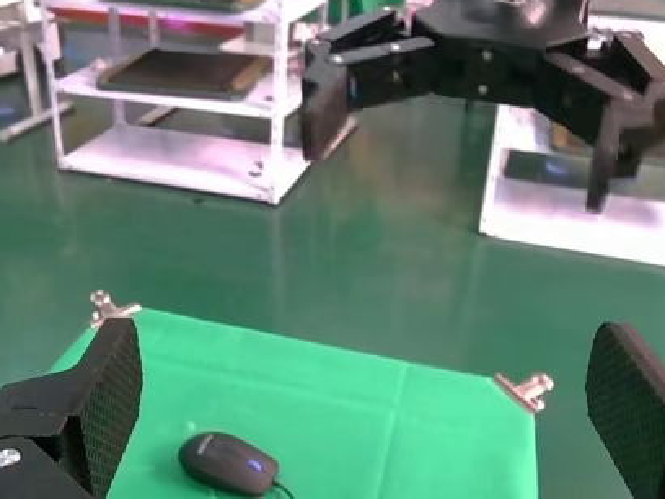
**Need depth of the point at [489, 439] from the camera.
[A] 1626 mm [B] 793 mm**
[B]

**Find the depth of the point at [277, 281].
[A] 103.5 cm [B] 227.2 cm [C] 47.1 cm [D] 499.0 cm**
[B]

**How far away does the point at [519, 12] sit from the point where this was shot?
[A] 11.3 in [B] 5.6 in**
[A]

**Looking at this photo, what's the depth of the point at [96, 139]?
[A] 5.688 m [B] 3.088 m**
[B]

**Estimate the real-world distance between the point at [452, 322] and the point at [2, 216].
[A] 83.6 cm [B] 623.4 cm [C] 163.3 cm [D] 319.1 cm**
[C]

